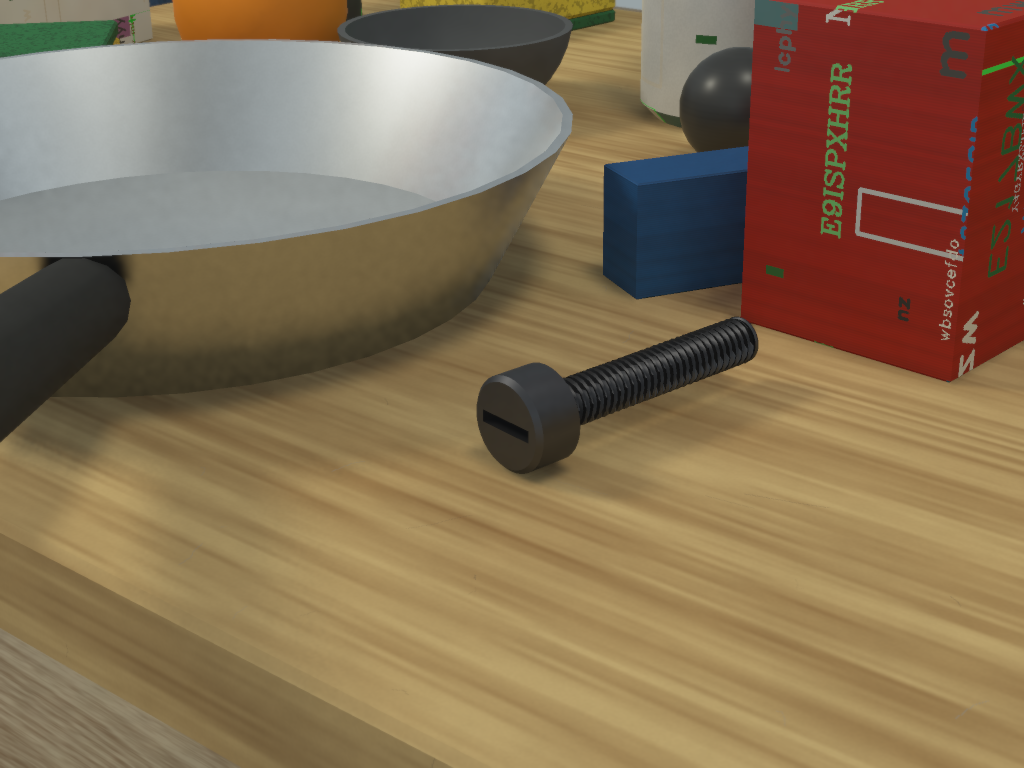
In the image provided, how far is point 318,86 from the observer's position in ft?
1.881

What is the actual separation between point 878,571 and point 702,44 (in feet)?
1.099

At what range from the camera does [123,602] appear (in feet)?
1.048

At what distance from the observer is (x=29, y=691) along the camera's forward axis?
1955 mm

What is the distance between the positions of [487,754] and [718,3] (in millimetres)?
401

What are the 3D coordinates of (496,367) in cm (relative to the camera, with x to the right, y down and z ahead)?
(-0.4, -0.4, 41.7)

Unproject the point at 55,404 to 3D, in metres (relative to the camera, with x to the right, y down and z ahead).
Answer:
(-0.112, 0.005, 0.400)

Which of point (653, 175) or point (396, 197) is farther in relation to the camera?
point (396, 197)

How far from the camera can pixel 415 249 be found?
40.2 centimetres

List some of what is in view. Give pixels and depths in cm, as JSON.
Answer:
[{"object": "bolt", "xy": [555, 407], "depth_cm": 35.2}]

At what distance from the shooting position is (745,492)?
35.1 cm

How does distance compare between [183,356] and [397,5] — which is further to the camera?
[397,5]

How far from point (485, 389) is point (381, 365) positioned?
6.7 centimetres

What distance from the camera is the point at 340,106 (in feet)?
1.867

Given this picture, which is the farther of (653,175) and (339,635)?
(653,175)

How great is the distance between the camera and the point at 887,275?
40.6 centimetres

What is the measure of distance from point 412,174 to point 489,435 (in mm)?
205

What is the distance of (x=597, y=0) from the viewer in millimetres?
820
